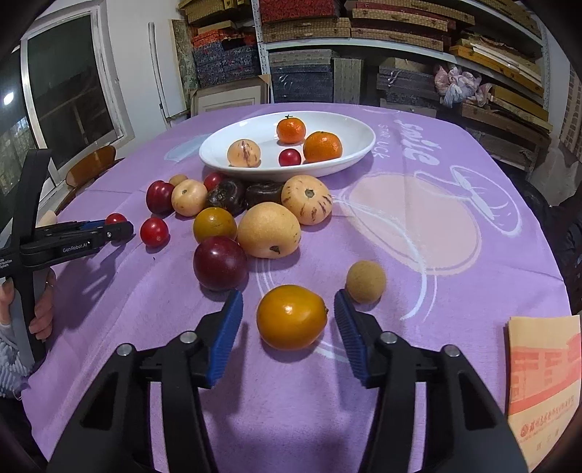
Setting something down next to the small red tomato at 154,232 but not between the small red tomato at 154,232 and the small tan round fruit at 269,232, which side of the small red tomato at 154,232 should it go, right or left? left
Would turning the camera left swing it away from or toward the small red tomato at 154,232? toward
